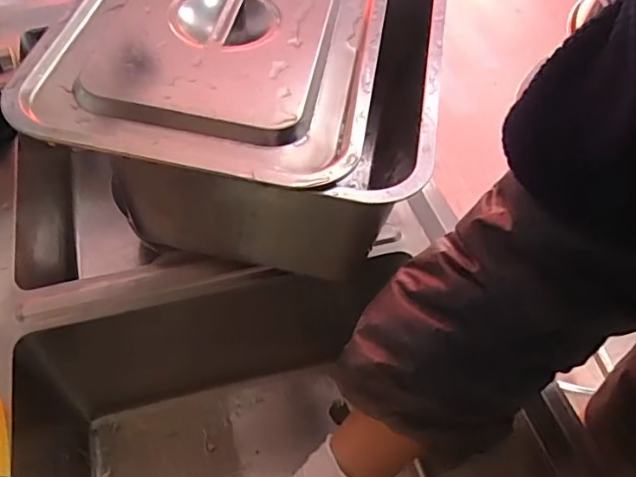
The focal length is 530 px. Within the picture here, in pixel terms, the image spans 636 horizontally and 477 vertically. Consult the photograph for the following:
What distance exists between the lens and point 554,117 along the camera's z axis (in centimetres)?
29.9

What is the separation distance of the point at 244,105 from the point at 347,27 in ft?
0.559

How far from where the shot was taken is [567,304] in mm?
293

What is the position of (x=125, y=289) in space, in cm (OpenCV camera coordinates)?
(-19.2, 5.0, 50.8)

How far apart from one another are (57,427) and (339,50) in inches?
22.41

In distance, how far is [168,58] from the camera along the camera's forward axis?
1.490 ft

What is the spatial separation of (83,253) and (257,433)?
16.39 inches

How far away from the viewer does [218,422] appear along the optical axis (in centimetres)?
68.0

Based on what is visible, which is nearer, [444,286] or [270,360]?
[444,286]

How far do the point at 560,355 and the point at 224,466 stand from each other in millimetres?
472

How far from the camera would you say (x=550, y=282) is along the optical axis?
29.4cm

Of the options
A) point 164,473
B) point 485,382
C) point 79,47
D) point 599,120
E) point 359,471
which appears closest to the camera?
point 599,120

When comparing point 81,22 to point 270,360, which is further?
point 270,360

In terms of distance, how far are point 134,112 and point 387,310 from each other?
9.86 inches

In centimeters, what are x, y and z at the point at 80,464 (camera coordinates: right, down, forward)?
(-31.3, 29.7, 65.3)

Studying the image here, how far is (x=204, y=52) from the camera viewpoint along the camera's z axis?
468mm

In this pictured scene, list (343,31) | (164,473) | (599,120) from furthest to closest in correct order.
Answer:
(164,473), (343,31), (599,120)

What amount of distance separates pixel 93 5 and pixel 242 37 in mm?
150

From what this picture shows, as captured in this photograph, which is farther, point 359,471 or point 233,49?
point 233,49

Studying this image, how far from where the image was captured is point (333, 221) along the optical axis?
0.441m

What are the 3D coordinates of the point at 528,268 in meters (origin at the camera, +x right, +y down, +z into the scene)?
(0.111, 0.017, 0.301)

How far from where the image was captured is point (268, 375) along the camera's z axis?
0.703 m

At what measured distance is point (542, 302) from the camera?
296 mm
